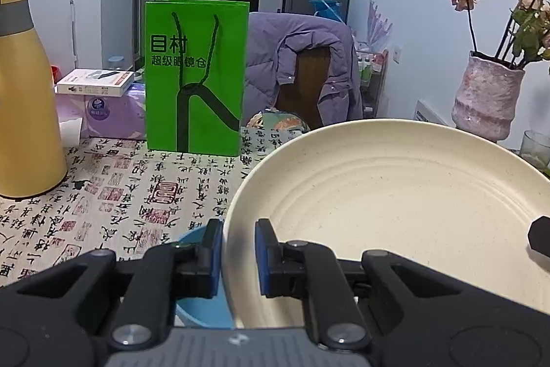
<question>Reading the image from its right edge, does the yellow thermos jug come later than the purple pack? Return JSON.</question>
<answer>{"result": "yes"}</answer>
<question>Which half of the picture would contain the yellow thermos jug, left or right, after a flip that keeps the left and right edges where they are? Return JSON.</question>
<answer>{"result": "left"}</answer>
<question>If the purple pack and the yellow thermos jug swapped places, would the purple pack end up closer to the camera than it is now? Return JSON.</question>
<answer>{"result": "yes"}</answer>
